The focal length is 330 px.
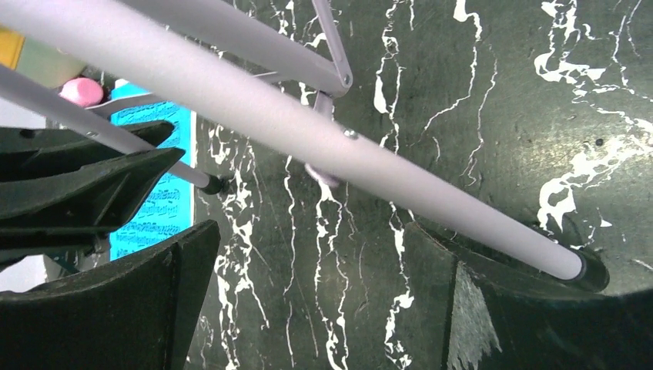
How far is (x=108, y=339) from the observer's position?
7.4 cm

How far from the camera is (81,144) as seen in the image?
0.211 metres

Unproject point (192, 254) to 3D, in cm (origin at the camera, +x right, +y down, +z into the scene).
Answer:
(-4.9, 2.4, 12.0)

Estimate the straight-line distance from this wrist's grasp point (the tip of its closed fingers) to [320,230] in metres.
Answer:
0.115

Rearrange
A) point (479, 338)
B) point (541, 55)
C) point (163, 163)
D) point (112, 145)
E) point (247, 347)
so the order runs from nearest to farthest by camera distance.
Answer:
point (479, 338) < point (541, 55) < point (112, 145) < point (163, 163) < point (247, 347)

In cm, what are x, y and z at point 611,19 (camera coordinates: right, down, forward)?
(13.9, -8.3, 16.2)

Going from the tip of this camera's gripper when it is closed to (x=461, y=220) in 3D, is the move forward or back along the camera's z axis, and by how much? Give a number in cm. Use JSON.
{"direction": "back", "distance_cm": 3.1}

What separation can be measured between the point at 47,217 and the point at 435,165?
24.1cm

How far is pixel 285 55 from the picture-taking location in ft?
0.578

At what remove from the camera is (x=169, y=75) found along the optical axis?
2.73 inches

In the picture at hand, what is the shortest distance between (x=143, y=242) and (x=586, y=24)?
475 millimetres

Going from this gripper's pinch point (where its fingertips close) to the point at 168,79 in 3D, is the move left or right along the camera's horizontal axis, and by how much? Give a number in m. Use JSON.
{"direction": "left", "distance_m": 0.025}

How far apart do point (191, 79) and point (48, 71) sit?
56.8 centimetres

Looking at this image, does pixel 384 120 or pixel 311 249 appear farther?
pixel 311 249

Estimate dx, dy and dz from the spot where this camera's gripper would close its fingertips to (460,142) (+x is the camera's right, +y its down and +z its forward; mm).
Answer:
(89, -45, 54)

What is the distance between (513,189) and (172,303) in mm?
177

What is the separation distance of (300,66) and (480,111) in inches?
4.26

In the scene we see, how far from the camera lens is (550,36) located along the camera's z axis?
0.580 ft

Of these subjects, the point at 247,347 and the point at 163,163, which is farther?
the point at 247,347

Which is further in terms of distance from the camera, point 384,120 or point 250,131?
point 384,120

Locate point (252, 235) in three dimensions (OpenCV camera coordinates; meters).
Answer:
(-0.069, 0.043, 0.309)

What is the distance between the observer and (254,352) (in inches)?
11.96

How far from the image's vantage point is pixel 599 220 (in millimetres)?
163

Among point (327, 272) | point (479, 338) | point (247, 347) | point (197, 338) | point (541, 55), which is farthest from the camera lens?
point (197, 338)

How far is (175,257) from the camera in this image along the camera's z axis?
0.349 feet

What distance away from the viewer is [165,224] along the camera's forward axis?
397mm

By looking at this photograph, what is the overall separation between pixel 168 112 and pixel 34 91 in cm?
25.4
